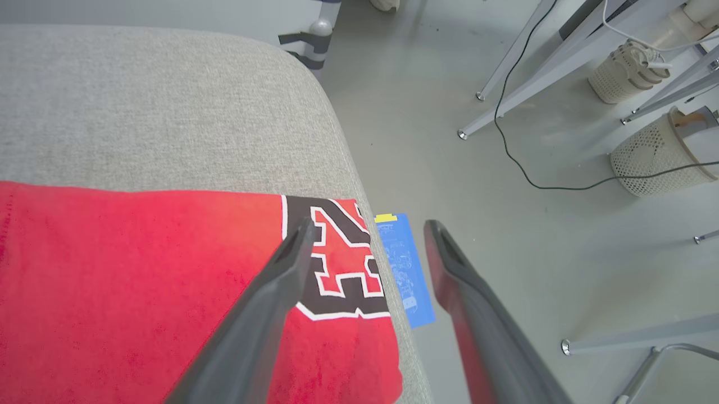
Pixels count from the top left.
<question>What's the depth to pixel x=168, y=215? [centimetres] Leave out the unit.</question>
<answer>15.4</answer>
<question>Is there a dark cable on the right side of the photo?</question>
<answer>Yes, there is.</answer>
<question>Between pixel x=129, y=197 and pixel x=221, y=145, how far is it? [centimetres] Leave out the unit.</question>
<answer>8.0</answer>
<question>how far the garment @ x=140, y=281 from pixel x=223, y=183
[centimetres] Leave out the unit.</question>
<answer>8.8</answer>
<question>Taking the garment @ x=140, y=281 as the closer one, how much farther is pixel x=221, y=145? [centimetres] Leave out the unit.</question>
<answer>8.3</answer>
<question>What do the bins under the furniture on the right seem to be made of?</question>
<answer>Plastic</answer>
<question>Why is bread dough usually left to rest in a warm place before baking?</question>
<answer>So the yeast makes it rise</answer>
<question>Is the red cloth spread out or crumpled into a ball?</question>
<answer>The red cloth is spread out mostly flat.</answer>
